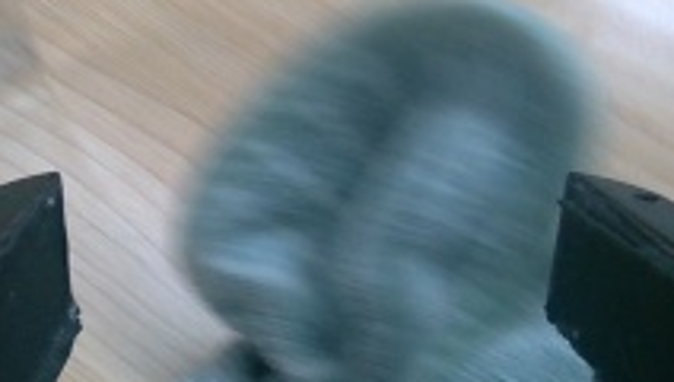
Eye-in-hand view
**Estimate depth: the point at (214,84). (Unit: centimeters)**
Roughly 24.3 centimeters.

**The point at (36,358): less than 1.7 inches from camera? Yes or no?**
no

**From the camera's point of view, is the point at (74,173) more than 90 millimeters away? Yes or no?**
yes

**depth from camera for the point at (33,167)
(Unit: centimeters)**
21.6 centimeters.

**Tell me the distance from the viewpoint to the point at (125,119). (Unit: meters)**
Estimated at 0.231 meters.

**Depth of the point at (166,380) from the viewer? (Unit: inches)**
About 7.5 inches.

